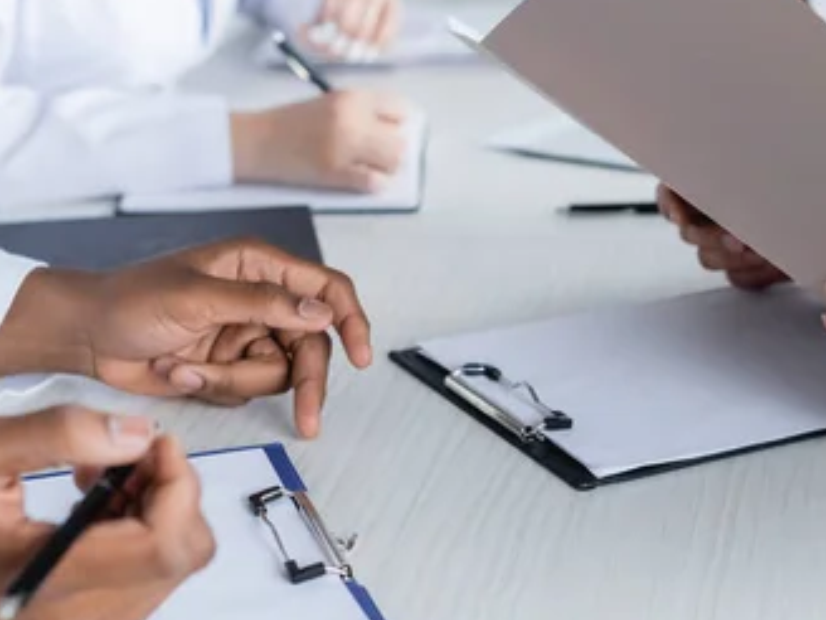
1. So how far is the pen in hand at 64,540 from the black clipboard at 565,459 (cm)? No need to be exact.
30
2. If I'm looking through this camera, how far away is the black clipboard at 565,459 (cm)? No need to be exact.
115
